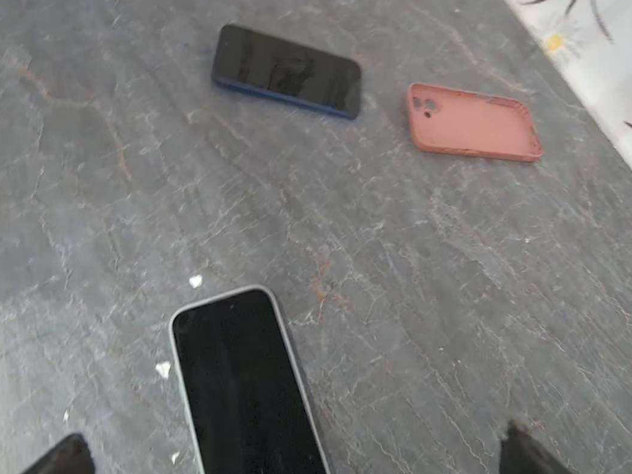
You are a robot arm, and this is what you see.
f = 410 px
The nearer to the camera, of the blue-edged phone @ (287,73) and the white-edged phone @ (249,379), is the white-edged phone.
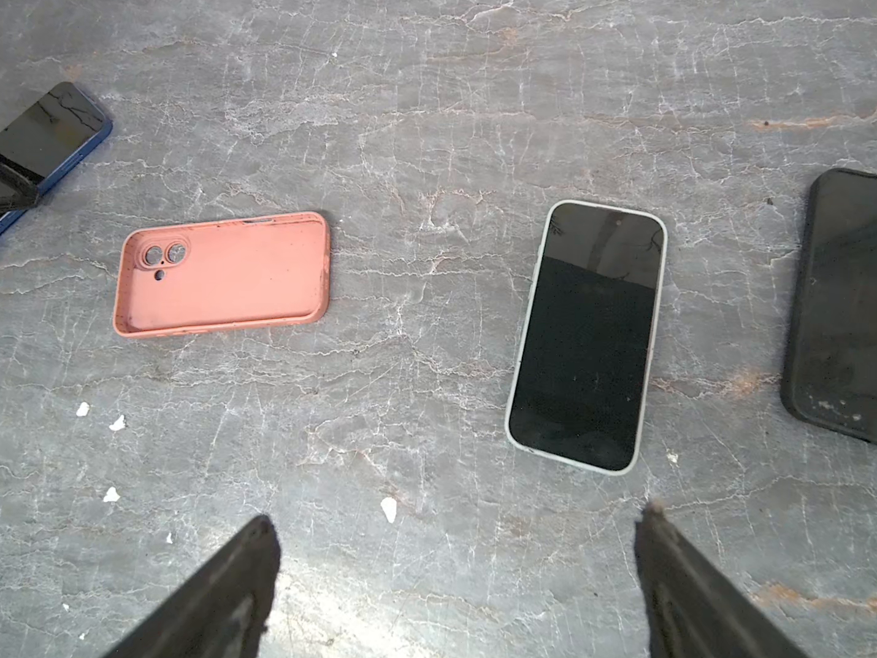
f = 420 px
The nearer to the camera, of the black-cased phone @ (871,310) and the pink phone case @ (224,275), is the black-cased phone.
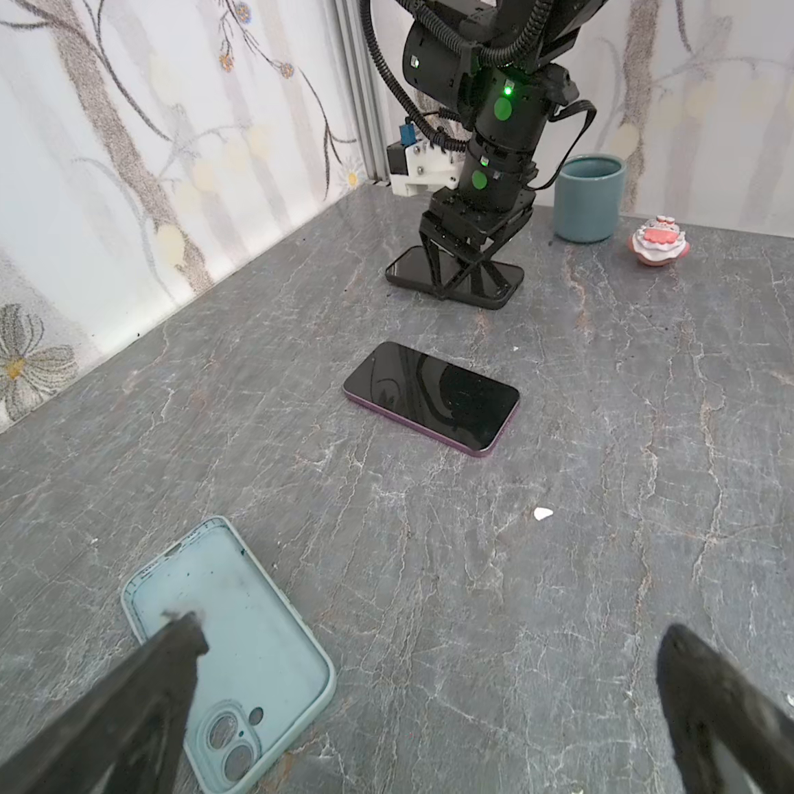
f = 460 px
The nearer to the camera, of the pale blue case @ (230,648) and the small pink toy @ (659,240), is the pale blue case.
